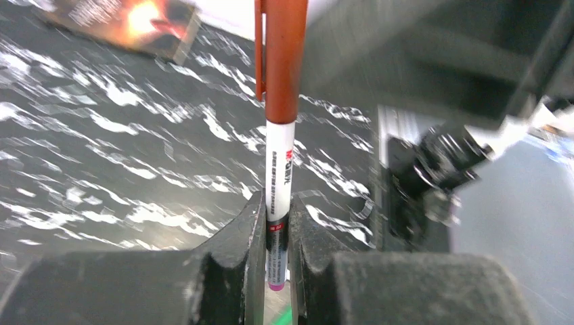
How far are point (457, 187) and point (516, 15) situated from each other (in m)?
0.367

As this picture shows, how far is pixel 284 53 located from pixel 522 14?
3.14 inches

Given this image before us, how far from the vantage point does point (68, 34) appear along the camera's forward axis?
451 millimetres

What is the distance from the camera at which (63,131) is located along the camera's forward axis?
37.4 cm

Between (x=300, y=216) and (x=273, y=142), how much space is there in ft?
0.095

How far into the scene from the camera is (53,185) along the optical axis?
0.338m

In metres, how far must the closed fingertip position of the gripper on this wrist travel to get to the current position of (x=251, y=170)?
0.286

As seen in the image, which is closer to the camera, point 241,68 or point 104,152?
point 104,152

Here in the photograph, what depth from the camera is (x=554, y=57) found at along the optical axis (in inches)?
3.94

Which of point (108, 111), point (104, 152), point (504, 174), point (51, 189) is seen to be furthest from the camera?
point (504, 174)

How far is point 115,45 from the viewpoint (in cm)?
46.4

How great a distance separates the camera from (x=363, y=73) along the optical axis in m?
0.083

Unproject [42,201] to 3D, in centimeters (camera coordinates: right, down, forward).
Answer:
(-27.0, 4.1, 32.7)

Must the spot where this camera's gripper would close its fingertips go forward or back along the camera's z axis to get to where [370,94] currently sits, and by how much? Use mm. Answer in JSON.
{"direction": "back", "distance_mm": 62}

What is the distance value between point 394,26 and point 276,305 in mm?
340

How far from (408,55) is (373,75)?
1.4cm

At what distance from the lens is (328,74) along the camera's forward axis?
79 mm

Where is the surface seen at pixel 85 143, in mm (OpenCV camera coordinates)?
(-254, -29, 375)

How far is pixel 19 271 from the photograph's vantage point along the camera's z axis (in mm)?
289

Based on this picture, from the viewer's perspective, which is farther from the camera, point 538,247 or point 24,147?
point 538,247

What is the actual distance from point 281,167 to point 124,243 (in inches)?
11.79

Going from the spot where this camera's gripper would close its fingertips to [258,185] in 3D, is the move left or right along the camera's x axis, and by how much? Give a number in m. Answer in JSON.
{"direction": "left", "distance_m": 0.032}

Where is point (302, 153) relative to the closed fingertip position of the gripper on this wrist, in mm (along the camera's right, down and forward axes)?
(35, -38, 328)

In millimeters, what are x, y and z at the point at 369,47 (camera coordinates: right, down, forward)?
(24, -32, 80)

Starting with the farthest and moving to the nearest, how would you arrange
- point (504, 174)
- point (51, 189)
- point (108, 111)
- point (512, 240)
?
1. point (504, 174)
2. point (512, 240)
3. point (108, 111)
4. point (51, 189)

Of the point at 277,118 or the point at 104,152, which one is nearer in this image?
the point at 277,118

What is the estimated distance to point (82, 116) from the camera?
0.392 metres
